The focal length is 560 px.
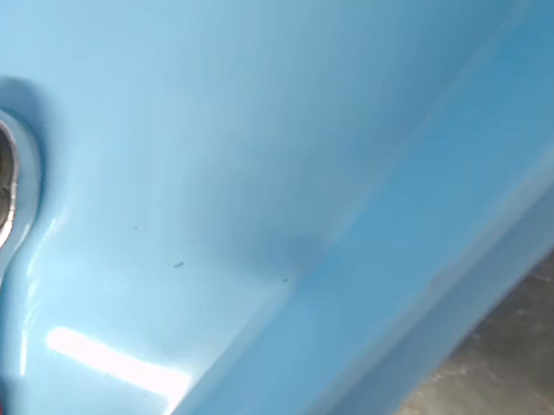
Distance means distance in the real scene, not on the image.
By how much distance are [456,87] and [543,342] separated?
0.190 feet

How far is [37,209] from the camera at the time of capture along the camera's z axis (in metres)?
0.139

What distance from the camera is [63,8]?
13.2 centimetres

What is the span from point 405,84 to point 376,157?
0.016m

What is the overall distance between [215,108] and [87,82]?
0.111 feet

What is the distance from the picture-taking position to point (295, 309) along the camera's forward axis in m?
0.138

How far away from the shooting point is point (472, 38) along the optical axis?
127mm

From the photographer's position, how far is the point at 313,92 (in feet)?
0.430

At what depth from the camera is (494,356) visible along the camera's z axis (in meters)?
0.143

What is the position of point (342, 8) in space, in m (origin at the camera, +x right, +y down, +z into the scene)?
(0.013, -0.041, 0.127)

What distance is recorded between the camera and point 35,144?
13.6cm

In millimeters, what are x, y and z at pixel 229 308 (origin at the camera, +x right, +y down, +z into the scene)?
(-13, 24, 143)

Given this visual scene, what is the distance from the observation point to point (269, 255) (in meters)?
0.140

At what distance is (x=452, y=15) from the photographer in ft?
0.413

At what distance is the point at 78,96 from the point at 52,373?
0.244 ft

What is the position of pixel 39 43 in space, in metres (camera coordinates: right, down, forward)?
(-0.062, -0.040, 0.134)
